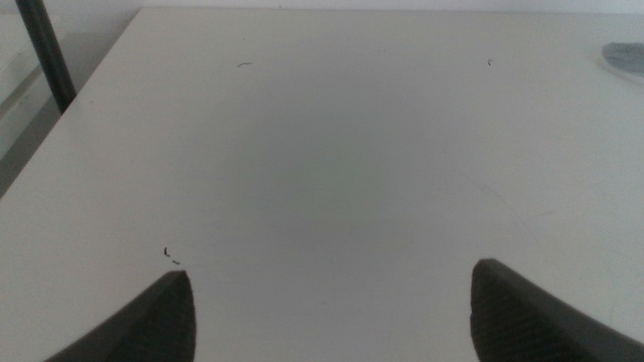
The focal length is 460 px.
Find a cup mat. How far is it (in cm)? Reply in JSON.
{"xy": [626, 58], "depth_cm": 47.8}
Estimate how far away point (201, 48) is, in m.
0.49
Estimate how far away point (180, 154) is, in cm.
34.8
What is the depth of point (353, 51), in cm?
48.9
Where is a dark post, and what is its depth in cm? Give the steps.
Pixel: (45, 54)
Endpoints: (37, 57), (60, 48)
Apparent size = √((60 - 37)² + (57 - 48)²) = 25 px
True size ≈ 2.0 cm
Distance from the camera = focal length · true size / apparent size = 460 · 2.0 / 25 = 36.8 cm
